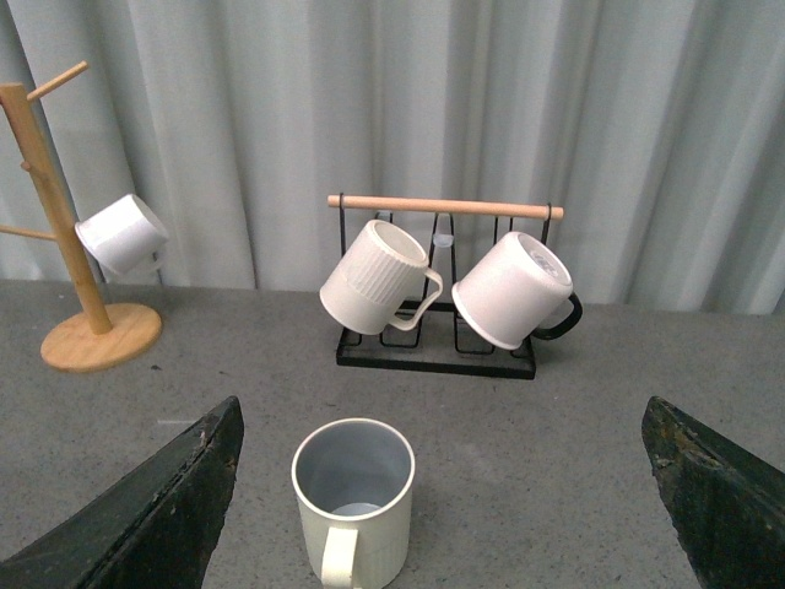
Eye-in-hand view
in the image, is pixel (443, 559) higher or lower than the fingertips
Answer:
lower
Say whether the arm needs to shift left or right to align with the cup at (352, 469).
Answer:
left
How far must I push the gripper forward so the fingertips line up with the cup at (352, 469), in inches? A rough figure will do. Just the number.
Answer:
7
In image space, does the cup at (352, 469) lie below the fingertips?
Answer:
yes
